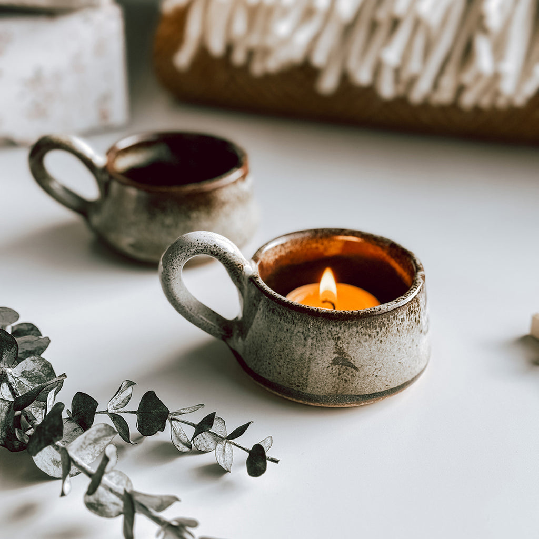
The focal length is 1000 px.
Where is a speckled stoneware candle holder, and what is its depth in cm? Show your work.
Location: (315, 332)
Endpoints: (159, 271), (429, 347)
Apparent span = sqrt((429 - 159)^2 + (347 - 271)^2) = 280 px
True span: about 11.2 cm
Distance from the camera = focal length * true span / apparent span = 1000 * 11.2 / 280 = 40.0 cm
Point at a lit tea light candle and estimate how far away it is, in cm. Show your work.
Location: (332, 295)
Endpoints: (289, 292), (379, 301)
Apparent span = sqrt((379 - 289)^2 + (301 - 292)^2) = 90 px
True span: about 3.9 cm
Distance from the camera = focal length * true span / apparent span = 1000 * 3.9 / 90 = 43.3 cm
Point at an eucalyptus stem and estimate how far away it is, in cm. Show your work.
Location: (194, 426)
Endpoints: (97, 411), (278, 459)
Apparent span = sqrt((278 - 97)^2 + (459 - 411)^2) = 187 px
True span: about 7.1 cm
Distance from the camera = focal length * true span / apparent span = 1000 * 7.1 / 187 = 38.0 cm
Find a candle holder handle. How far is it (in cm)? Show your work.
Location: (181, 290)
Endpoints: (195, 232), (210, 335)
Apparent span = sqrt((210 - 195)^2 + (335 - 232)^2) = 104 px
True span: about 4.2 cm
Distance from the camera = focal length * true span / apparent span = 1000 * 4.2 / 104 = 40.4 cm
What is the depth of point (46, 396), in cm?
37.5
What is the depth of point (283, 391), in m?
0.403
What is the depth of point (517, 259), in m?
0.517
